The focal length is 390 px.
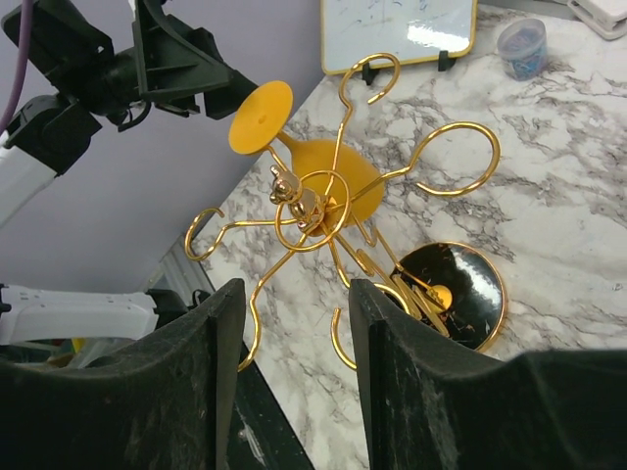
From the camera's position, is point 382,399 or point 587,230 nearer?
point 382,399

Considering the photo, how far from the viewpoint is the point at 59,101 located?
0.40 m

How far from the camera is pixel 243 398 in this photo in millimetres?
622

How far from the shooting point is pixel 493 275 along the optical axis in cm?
45.4

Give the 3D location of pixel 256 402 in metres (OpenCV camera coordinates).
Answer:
(-0.093, 0.262, 0.606)

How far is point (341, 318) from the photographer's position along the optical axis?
574mm

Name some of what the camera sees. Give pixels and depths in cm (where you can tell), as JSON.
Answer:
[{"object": "yellow wine glass", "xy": [263, 117]}, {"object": "rack", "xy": [313, 210], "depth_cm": 27.3}]

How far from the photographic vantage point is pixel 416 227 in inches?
21.94

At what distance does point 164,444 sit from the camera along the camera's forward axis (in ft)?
0.22

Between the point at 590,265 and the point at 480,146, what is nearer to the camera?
the point at 590,265

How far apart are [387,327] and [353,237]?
526 millimetres

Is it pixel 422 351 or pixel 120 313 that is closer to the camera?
pixel 422 351

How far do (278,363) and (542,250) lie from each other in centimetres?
40.7

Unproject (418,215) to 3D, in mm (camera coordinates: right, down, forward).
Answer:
(151, -30, 564)

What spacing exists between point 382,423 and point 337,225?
179 millimetres

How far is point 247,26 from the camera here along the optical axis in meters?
0.72

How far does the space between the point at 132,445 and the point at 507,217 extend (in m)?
0.51

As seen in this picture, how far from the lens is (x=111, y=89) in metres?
0.40
